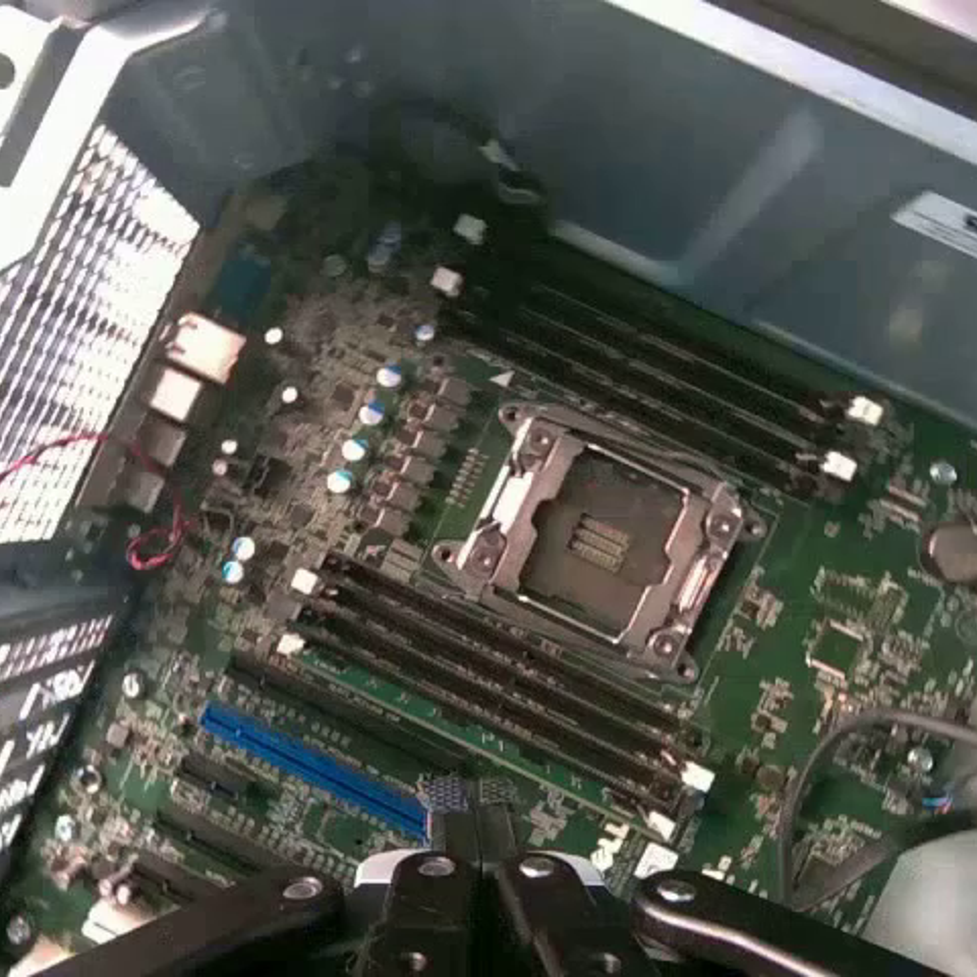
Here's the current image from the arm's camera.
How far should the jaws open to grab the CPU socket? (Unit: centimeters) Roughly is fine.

Approx. 9 centimeters

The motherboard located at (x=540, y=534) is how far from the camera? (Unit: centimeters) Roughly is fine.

Approx. 29 centimeters

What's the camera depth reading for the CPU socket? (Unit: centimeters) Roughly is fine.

Approx. 29 centimeters

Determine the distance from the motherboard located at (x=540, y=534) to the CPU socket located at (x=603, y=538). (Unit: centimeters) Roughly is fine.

Approx. 2 centimeters

